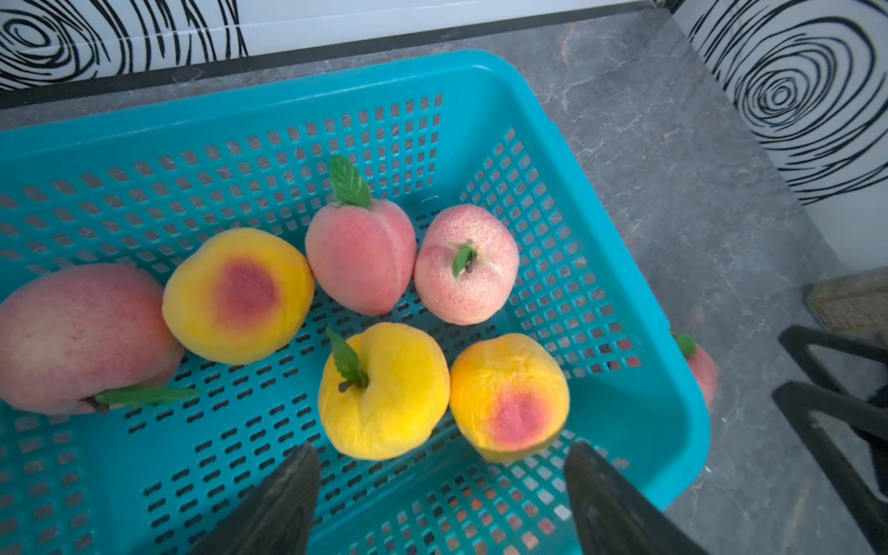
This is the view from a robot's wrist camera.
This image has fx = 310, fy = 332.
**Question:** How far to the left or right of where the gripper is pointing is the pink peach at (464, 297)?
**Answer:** Looks like 0.015m to the right.

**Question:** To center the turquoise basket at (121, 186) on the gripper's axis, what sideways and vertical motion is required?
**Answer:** Just 0.163m to the left and 0.057m up.

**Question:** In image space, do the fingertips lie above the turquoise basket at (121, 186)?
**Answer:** No.

